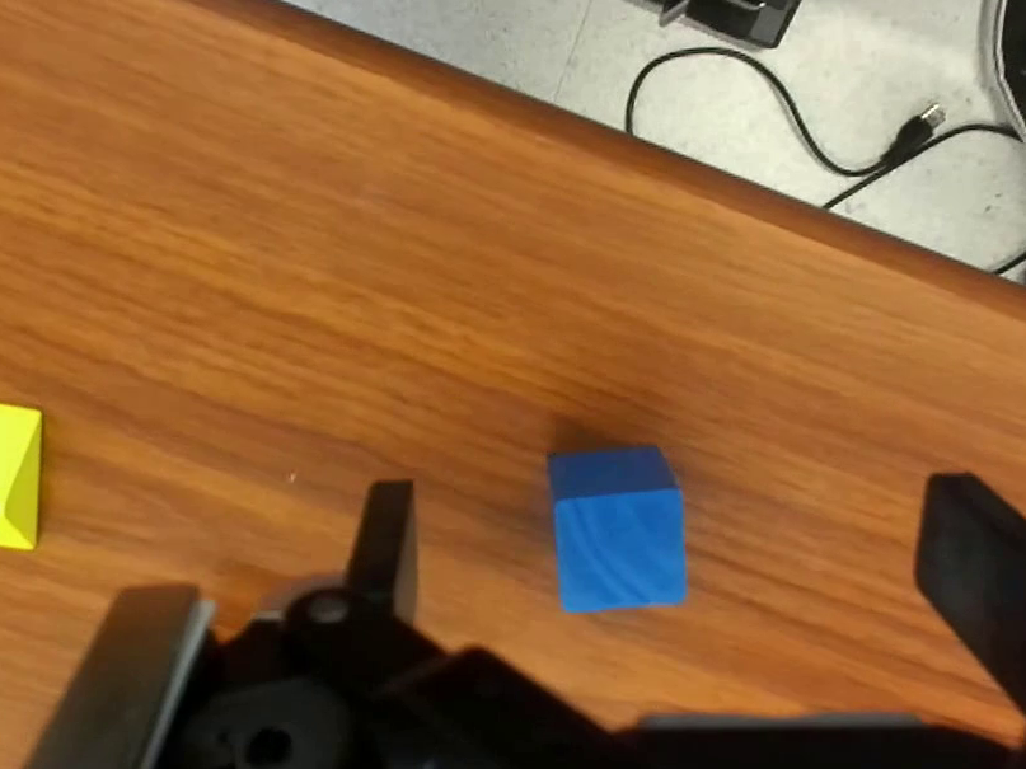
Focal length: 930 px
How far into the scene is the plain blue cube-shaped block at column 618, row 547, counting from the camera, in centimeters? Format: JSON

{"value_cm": 21.1}

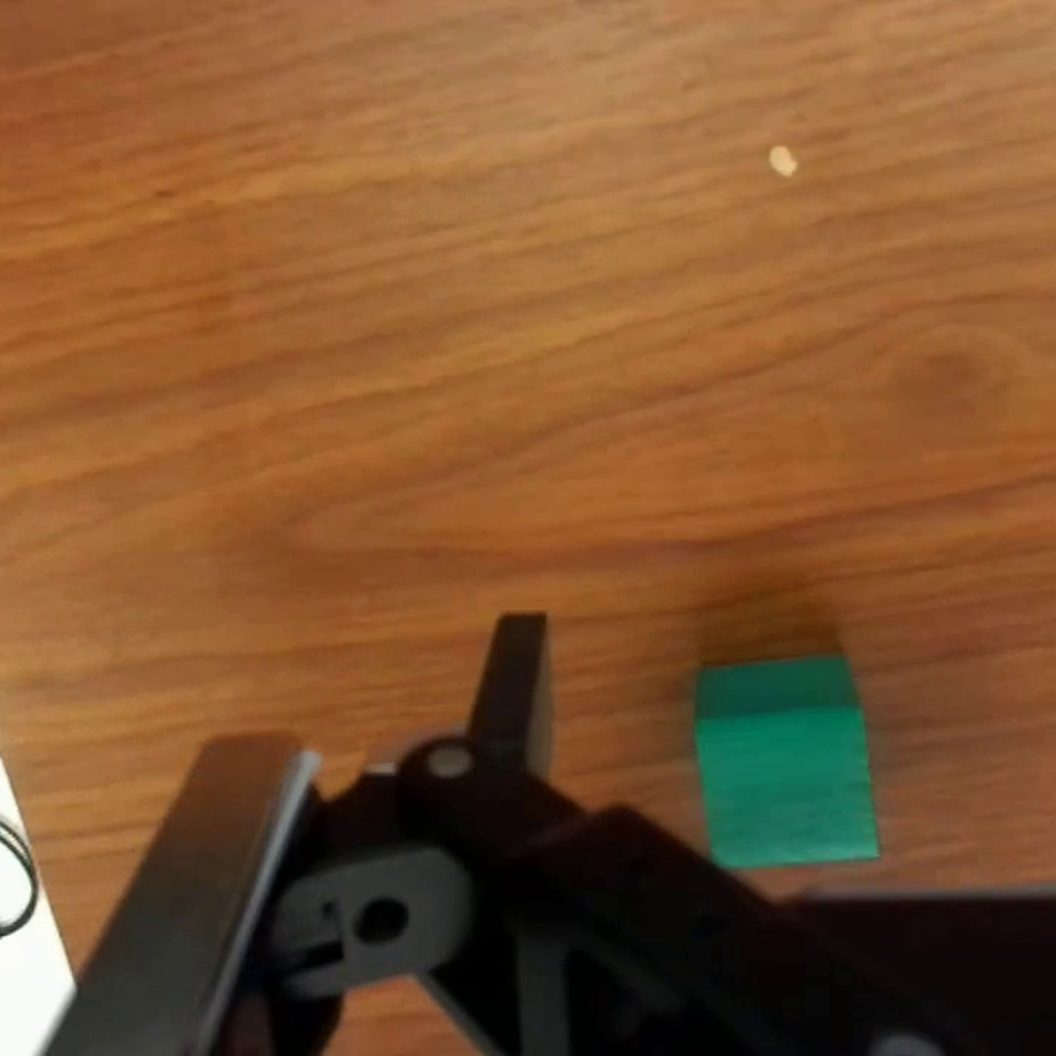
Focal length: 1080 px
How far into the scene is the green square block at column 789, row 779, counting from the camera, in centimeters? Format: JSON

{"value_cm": 19.1}

